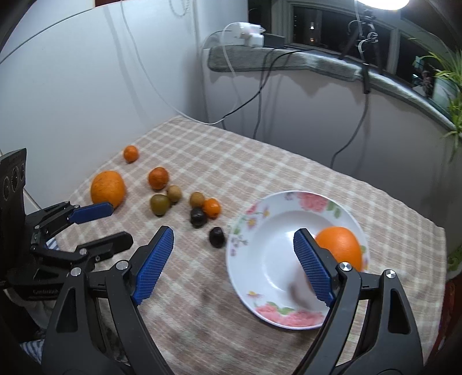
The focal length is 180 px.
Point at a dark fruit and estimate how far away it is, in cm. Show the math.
Pixel: (217, 238)
Edge pixels: (213, 227), (219, 248)
Span in pixels = √((219 − 213)² + (248 − 227)²) = 22 px
Actual span ≈ 2.8 cm
Distance from the camera = focal length × actual span ÷ span in pixels = 180 × 2.8 ÷ 22 = 22.9 cm
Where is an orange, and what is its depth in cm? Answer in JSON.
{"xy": [339, 240], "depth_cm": 15.1}
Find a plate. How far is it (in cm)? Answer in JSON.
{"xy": [268, 279], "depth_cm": 18.5}
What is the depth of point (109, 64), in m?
0.268
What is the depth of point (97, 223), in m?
0.242
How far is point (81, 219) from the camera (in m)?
0.148
